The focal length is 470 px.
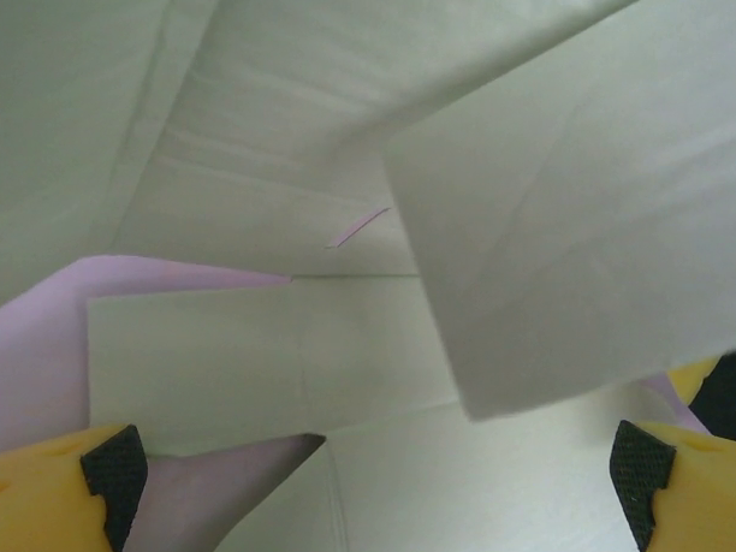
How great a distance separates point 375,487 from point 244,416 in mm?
42

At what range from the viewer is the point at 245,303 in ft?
0.40

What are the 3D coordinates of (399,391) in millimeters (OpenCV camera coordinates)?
(9, 34, 141)

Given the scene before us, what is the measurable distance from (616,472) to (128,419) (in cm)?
10.2

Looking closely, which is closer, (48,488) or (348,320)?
(48,488)

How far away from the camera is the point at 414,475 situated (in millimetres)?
136

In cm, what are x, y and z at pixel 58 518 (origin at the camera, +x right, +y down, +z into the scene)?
(-4.7, 3.7, 7.1)

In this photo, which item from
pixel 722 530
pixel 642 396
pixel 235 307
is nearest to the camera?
pixel 722 530

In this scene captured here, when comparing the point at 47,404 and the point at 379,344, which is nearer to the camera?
the point at 47,404

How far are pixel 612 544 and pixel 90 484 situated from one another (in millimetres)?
174

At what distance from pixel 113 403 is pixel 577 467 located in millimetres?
155

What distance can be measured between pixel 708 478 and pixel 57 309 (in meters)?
0.12

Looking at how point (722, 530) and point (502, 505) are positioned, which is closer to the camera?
point (722, 530)

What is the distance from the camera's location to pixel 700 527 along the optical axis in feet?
0.23

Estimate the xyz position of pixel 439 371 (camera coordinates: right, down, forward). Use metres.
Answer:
(0.023, 0.030, 0.151)

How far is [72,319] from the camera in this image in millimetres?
101

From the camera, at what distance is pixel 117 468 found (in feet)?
0.28

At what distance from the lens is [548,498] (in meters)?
0.16

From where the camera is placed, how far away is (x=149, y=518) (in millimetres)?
99

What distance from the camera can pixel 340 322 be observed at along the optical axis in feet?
0.45

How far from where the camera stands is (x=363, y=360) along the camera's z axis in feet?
0.45

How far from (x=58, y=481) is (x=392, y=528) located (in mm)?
86

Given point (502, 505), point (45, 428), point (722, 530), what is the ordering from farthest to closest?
point (502, 505)
point (45, 428)
point (722, 530)
